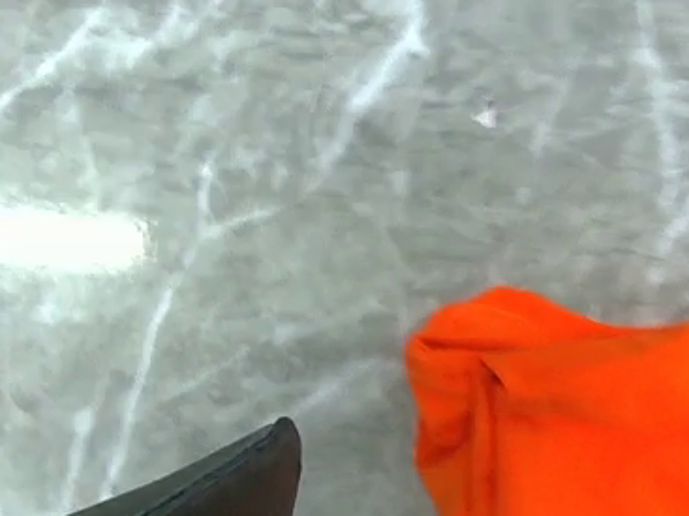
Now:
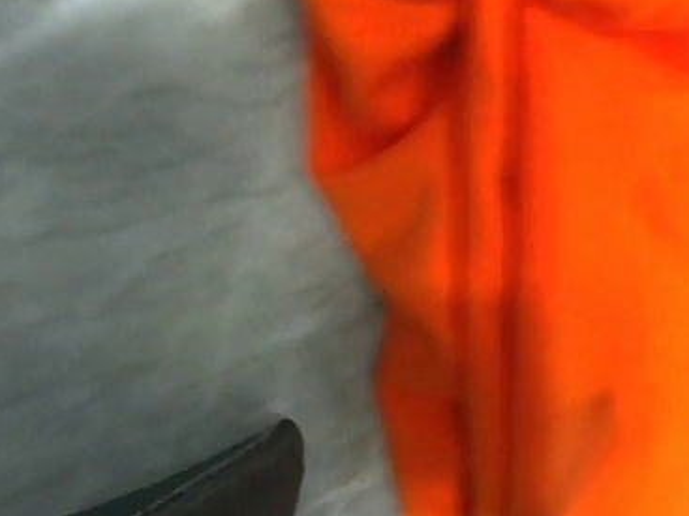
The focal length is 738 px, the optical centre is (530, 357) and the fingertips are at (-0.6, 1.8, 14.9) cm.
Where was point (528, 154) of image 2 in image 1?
[497, 470]
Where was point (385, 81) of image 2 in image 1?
[440, 424]
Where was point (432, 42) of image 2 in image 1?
[462, 415]
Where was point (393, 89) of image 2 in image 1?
[446, 431]
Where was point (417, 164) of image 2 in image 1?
[452, 462]
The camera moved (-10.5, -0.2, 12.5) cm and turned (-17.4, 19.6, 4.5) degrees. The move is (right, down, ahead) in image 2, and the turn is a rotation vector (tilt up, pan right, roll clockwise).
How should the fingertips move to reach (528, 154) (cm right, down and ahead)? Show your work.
In image 1: (497, 470)
Lens distortion: small
Without the rotation = (497, 470) rotated by (17.4, -19.6, -4.5) degrees = (229, 255)
Disparity in x = 229 - 528 = -299 px
Pixels from centre = 229 - 530 = -301 px
Depth = (focal length * move right - pixels from centre * move ahead) / disparity = (738 * (-10.5) - (-301) * 12.5) / (-299) = (-7749 - (-3762.5)) / (-299) = -3986.5 / (-299) = 13.3 cm
Right of the camera = (x - centre x) * depth / focal length = (528 - 530) * 13.3 / 738 = 0.0 cm
Down from the camera = (y - centre y) * depth / focal length = (154 - 357) * 13.3 / 738 = -3.7 cm
Offset = (right, down, depth) - fingertips = (0.0, -3.7, 13.3) - (-0.6, 1.8, 14.9) = (0.6, -5.5, -1.6) cm
Is that point where the fingertips would close? no
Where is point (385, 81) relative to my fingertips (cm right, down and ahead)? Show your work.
In image 1: (440, 424)
Lens distortion: small
Without the rotation = (440, 424) rotated by (17.4, -19.6, -4.5) degrees = (152, 209)
Disparity in x = 152 - 385 = -233 px
Pixels from centre = 152 - 530 = -378 px
Depth = (focal length * move right - pixels from centre * move ahead) / disparity = (738 * (-10.5) - (-378) * 12.5) / (-233) = (-7749 - (-4725)) / (-233) = -3024 / (-233) = 13.0 cm
Right of the camera = (x - centre x) * depth / focal length = (385 - 530) * 13.0 / 738 = -2.6 cm
Down from the camera = (y - centre y) * depth / focal length = (81 - 357) * 13.0 / 738 = -4.9 cm
Offset = (right, down, depth) - fingertips = (-2.6, -4.9, 13.0) - (-0.6, 1.8, 14.9) = (-2.0, -6.7, -1.9) cm
Is that point where the fingertips would close? no
